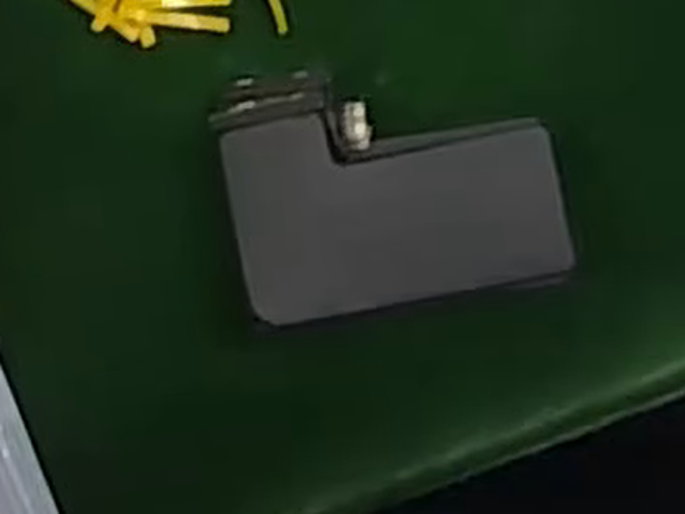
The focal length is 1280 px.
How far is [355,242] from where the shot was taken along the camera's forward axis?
12.57 inches

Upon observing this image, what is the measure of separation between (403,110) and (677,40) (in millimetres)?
70

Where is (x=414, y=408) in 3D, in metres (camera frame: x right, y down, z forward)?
(0.018, 0.039, 0.333)

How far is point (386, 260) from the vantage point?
319 mm

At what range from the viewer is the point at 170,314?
1.108 ft

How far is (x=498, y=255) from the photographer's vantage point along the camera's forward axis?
318 millimetres

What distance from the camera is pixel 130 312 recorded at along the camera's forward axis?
338mm

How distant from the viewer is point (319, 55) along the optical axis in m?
0.337

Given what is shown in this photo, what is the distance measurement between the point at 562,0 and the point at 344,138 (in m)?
0.068

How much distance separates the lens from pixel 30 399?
1.113 feet

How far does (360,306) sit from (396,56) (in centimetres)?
6.8

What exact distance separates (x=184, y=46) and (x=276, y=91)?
1.17 inches

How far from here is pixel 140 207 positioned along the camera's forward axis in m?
0.338

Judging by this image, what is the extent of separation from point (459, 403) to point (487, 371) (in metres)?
0.011

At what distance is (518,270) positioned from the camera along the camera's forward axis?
31.8 cm

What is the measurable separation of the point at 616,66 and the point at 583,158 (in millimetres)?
25

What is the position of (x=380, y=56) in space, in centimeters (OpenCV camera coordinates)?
(1.0, -5.2, 33.8)

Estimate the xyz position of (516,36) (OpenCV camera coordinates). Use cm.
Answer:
(4.5, -5.7, 33.8)
